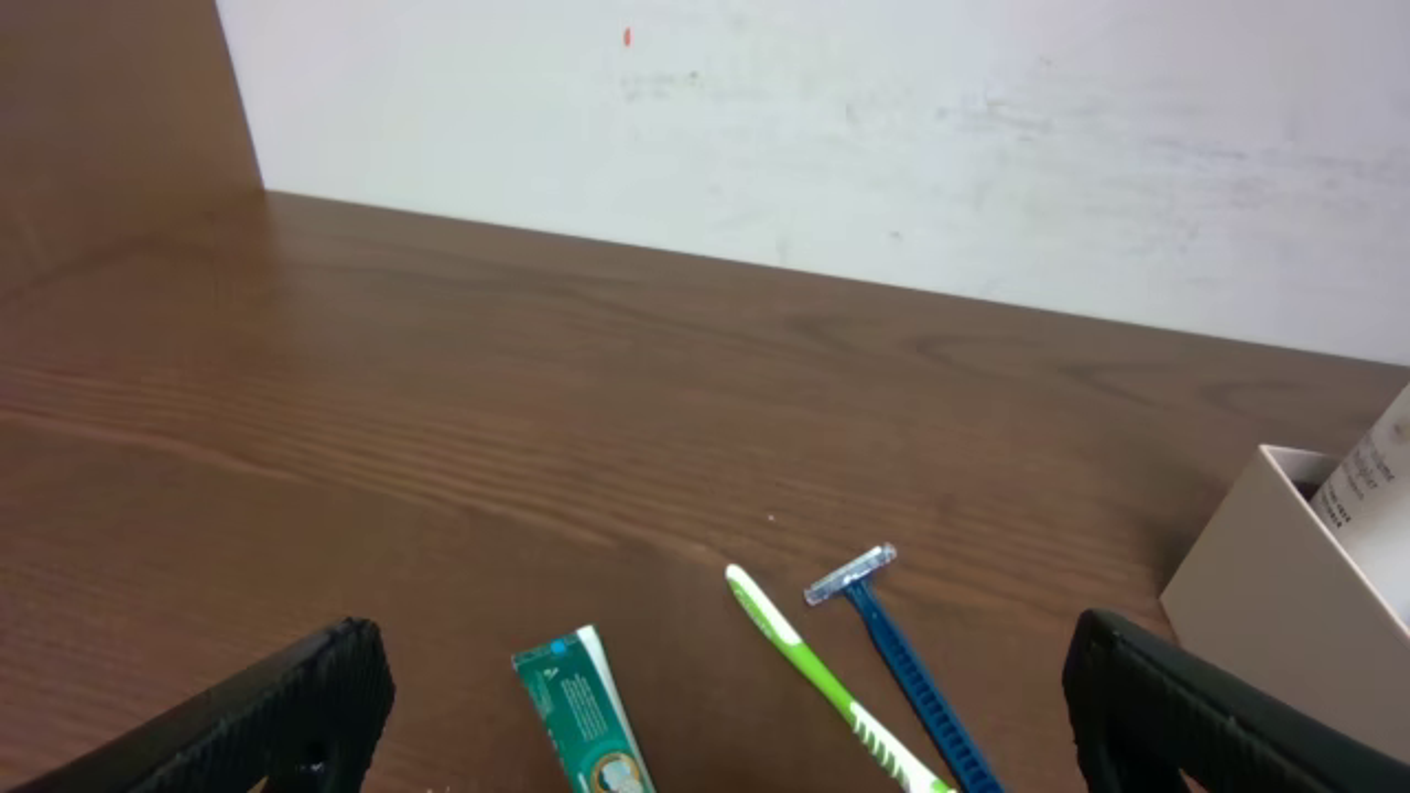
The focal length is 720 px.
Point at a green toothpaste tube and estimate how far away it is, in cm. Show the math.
Location: (565, 672)
Endpoints: (551, 736), (621, 708)
Span in pixels = sqrt((621 - 551)^2 + (736 - 708)^2) = 75 px
Real span ≈ 2.5 cm
Depth = focal length * real span / span in pixels = 720 * 2.5 / 75 = 24.0 cm
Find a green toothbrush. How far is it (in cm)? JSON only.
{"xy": [893, 756], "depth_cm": 24.6}
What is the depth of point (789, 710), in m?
0.270
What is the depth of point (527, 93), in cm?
57.5
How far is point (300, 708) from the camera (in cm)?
8.1
